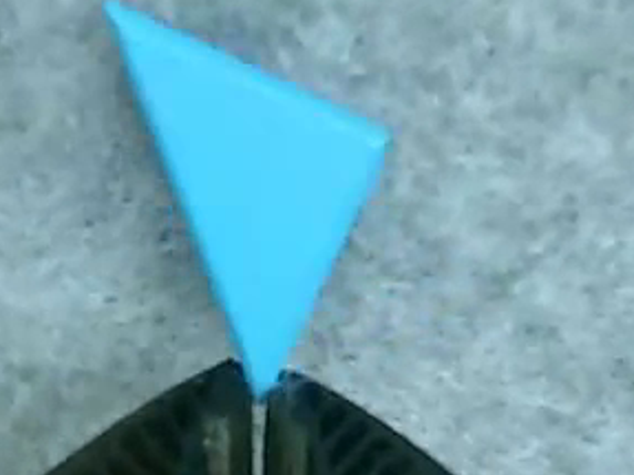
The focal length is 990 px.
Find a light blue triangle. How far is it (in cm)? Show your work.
Pixel: (275, 166)
Endpoints: (180, 201), (373, 125)
Size in the image = √((373 - 180)² + (201 - 125)²) = 207 px
Actual size ≈ 2.3 cm
Distance = focal length · actual size / size in the image = 990 · 2.3 / 207 = 11.0 cm
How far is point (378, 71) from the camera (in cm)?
11.5
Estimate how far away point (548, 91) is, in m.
0.12
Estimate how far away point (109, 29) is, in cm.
11.4
